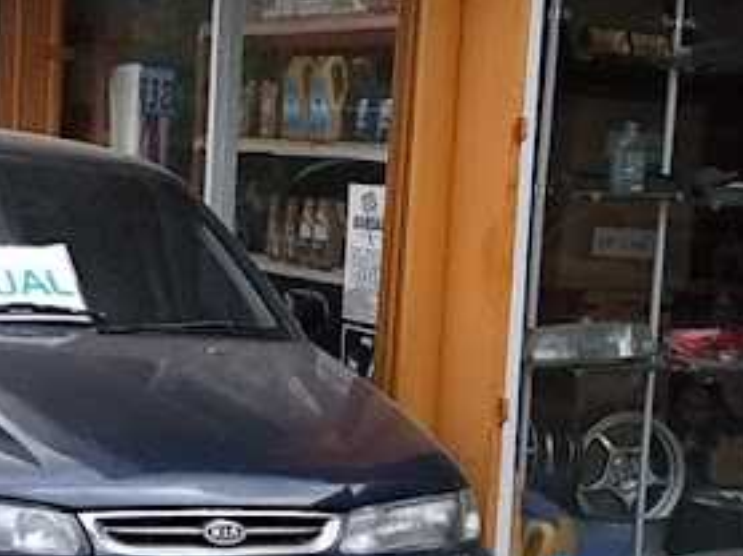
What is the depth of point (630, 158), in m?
6.578
